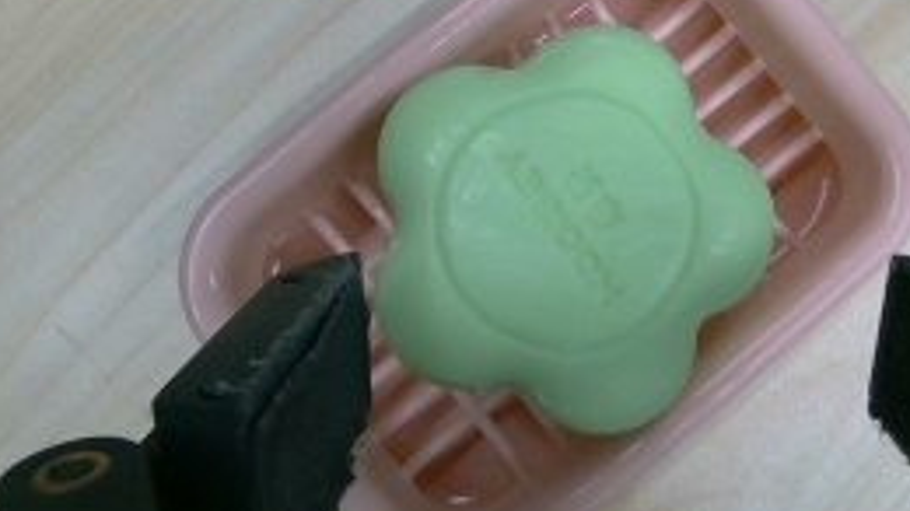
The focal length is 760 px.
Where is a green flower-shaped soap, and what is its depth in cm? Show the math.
Pixel: (575, 222)
Opposite edges: (381, 156), (756, 281)
Size in pixels = √((756 - 381)² + (281 - 156)²) = 395 px
True size ≈ 6.2 cm
Depth = focal length · true size / size in pixels = 760 · 6.2 / 395 = 11.9 cm
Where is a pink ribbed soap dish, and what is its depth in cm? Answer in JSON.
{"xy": [848, 113], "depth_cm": 13.8}
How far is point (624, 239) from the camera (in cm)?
11.3
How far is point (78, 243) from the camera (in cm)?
16.1
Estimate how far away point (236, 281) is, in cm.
13.4
